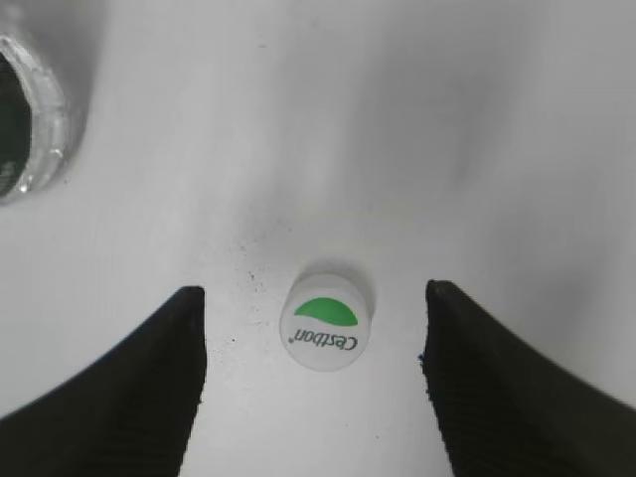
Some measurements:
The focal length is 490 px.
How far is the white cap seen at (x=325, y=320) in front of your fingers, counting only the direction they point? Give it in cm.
3.5 centimeters
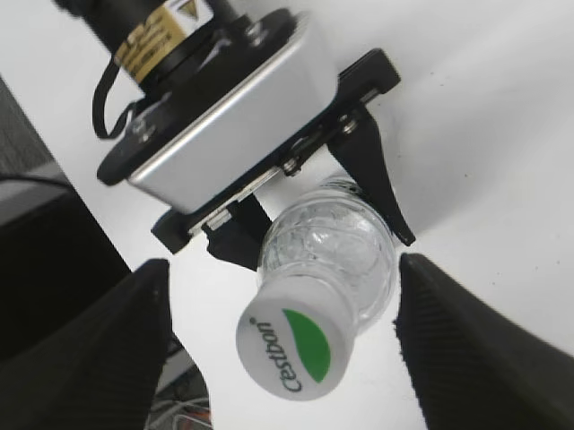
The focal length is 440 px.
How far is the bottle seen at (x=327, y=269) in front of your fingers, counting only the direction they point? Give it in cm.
2.3 centimeters
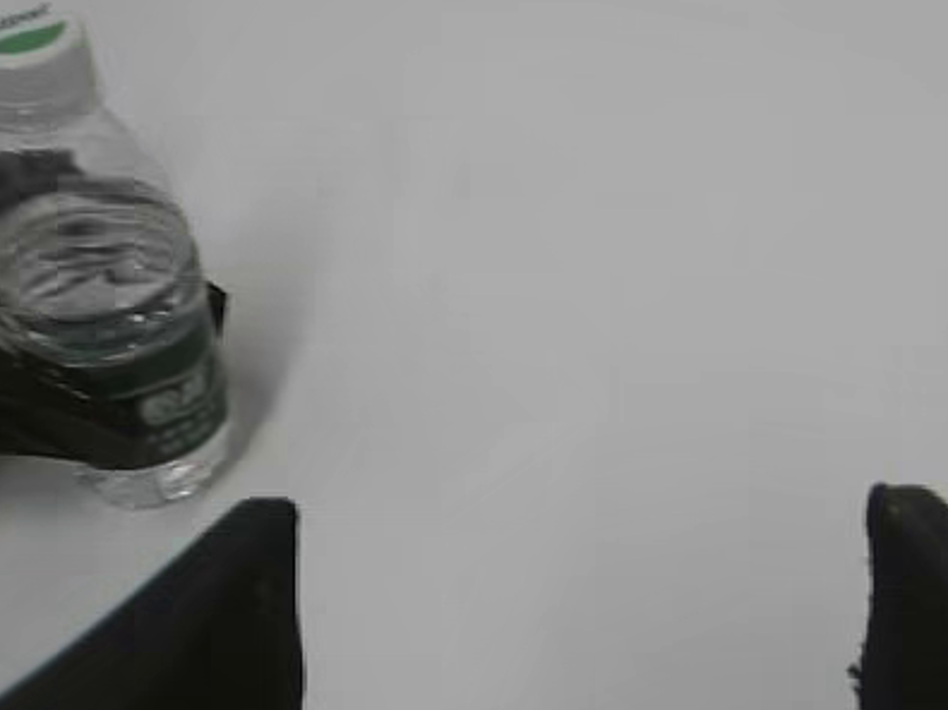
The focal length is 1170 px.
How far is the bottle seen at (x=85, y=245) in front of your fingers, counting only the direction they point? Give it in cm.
23.5 centimeters
